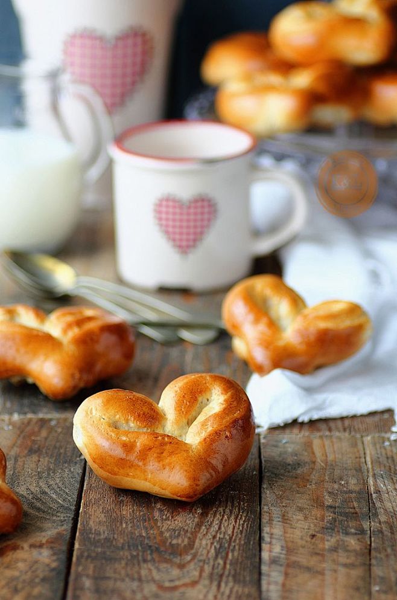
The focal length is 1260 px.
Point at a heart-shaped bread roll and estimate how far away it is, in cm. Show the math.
Location: (167, 435)
Edges: (76, 444), (254, 428)
Size in the image = √((254 − 76)² + (444 − 428)²) = 179 px
Physical size ≈ 8.9 cm
Depth = focal length × physical size / size in the image = 1260 × 8.9 / 179 = 62.6 cm
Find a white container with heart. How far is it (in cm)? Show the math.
Location: (191, 205)
Edges: (110, 153), (274, 249)
Size in the image = √((274 − 110)² + (249 − 153)²) = 190 px
Physical size ≈ 12.6 cm
Depth = focal length × physical size / size in the image = 1260 × 12.6 / 190 = 83.6 cm
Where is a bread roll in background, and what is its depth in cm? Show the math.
Location: (239, 57)
Edges: (201, 66), (272, 50)
Size in the image = √((272 − 201)² + (66 − 50)²) = 73 px
Physical size ≈ 5.5 cm
Depth = focal length × physical size / size in the image = 1260 × 5.5 / 73 = 94.9 cm
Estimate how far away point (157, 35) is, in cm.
95.6
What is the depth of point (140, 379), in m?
0.73
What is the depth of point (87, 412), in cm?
63.2
